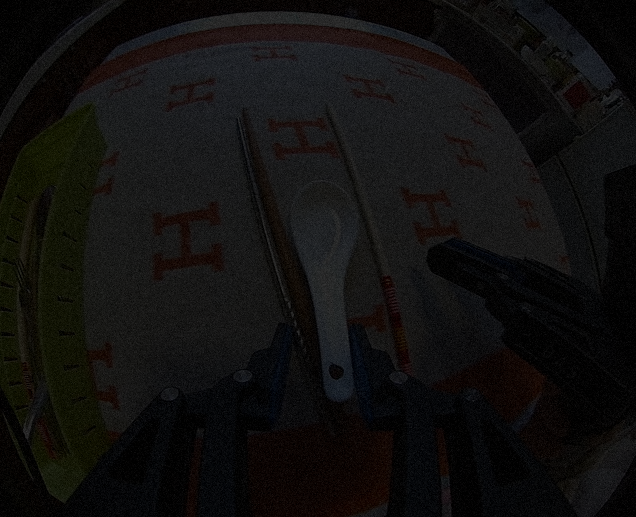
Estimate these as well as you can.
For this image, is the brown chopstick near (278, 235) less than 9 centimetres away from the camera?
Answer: no
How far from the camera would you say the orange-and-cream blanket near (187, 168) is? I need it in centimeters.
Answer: roughly 14.3 centimetres
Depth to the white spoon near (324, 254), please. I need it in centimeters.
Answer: roughly 13.7 centimetres
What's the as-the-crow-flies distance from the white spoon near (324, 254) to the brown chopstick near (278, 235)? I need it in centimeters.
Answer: roughly 2.9 centimetres
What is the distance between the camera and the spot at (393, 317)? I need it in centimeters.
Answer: roughly 14.3 centimetres
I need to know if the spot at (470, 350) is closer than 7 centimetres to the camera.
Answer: no
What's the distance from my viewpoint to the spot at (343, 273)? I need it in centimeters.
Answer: roughly 13.3 centimetres
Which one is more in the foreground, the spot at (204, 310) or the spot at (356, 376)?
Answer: the spot at (356, 376)
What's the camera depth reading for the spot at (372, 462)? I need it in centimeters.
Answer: roughly 12.1 centimetres
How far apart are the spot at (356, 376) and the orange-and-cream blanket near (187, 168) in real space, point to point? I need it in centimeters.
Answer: roughly 16.4 centimetres
